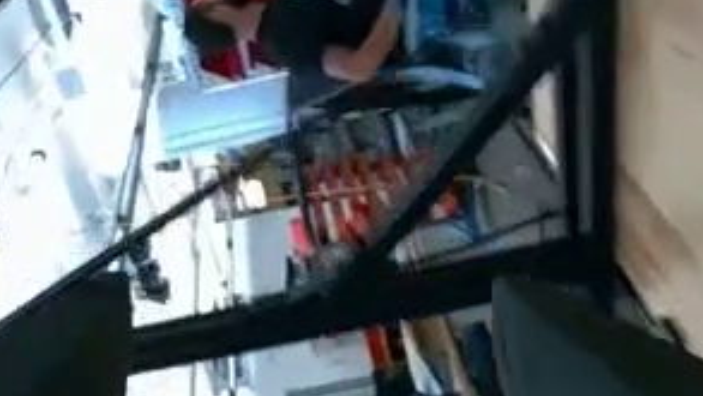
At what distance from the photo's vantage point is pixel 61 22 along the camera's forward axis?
14.611ft

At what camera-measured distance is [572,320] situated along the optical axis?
0.091m

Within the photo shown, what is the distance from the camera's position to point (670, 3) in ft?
1.486

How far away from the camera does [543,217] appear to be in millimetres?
728

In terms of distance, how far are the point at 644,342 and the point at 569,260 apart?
22.73 inches

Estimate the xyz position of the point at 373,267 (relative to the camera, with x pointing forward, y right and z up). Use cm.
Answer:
(62.0, 1.4, -5.4)

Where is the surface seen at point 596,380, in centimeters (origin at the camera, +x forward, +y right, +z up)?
(8.5, 2.5, -1.9)

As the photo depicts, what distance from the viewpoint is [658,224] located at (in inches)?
21.41

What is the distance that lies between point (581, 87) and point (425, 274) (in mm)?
187

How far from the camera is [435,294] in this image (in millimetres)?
643

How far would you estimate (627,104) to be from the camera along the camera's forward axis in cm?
54.8

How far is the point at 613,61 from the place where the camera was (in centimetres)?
54.5

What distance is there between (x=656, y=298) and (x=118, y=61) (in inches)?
176.91

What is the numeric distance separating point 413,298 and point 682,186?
22.8cm

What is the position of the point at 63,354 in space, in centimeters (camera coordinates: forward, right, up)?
(7.3, -2.8, -1.5)

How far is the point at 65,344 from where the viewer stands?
0.076m
